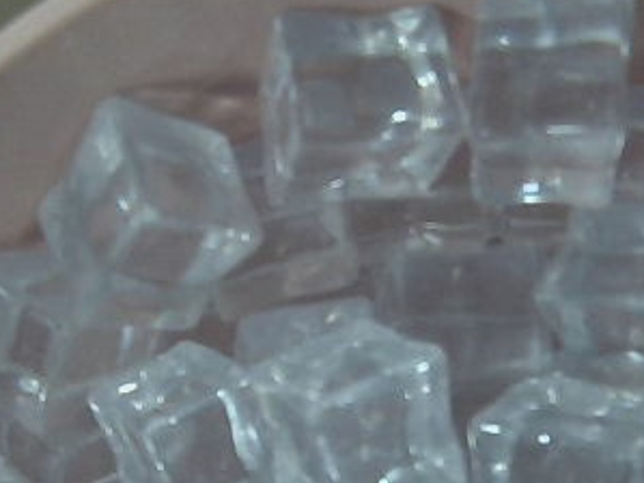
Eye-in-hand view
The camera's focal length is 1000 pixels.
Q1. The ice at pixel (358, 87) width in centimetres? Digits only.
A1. 2.6

